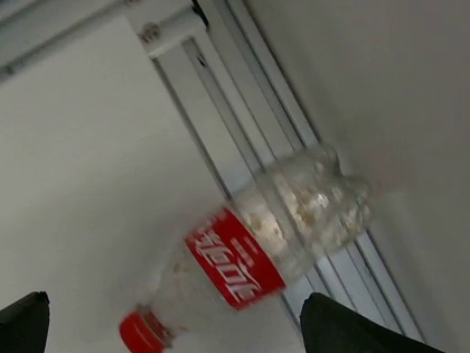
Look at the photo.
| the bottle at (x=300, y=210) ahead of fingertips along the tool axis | 81mm |
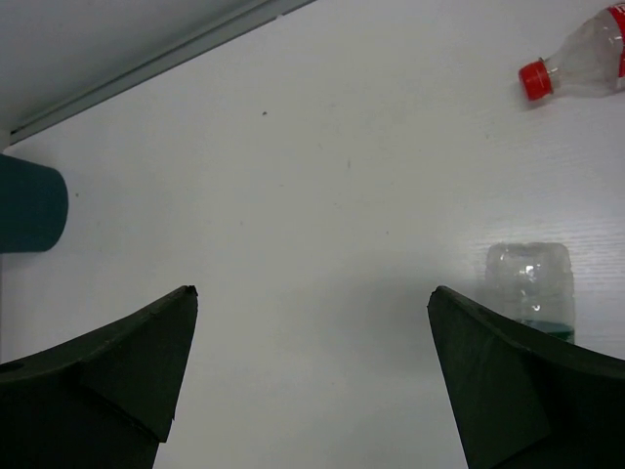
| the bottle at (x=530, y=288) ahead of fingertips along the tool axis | 106mm |
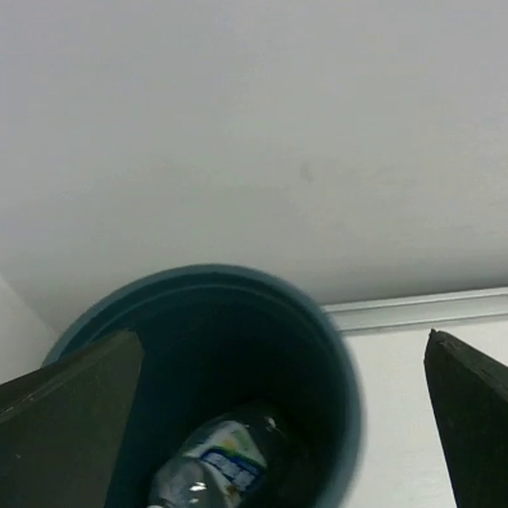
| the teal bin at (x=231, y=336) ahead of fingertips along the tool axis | 165mm |
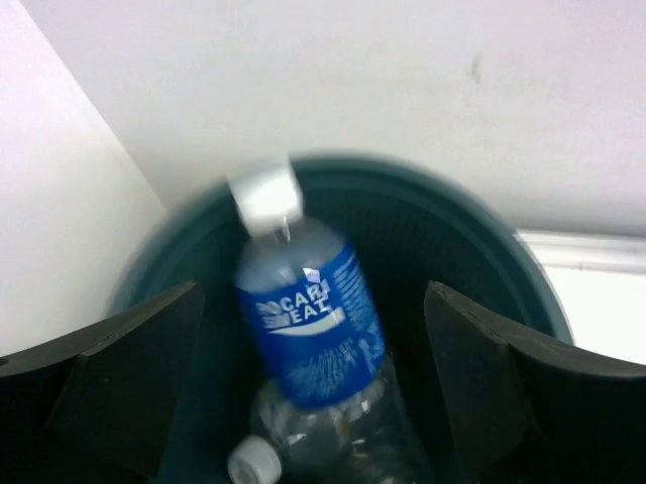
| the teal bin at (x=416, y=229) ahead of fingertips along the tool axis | 85mm |
